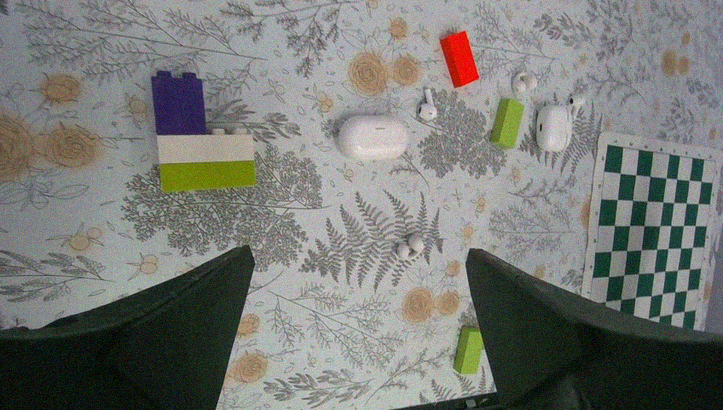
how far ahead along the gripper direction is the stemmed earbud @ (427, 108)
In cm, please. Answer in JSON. {"value_cm": 22.4}
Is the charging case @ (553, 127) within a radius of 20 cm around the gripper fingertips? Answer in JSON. {"value": false}
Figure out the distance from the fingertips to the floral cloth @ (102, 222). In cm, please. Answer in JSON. {"value_cm": 22.0}
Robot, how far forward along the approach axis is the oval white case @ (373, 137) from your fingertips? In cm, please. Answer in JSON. {"value_cm": 17.3}
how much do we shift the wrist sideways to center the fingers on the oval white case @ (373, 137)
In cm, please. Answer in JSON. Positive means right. {"right_cm": 1.0}
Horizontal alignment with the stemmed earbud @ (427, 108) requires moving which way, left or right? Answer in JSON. {"value": "right"}
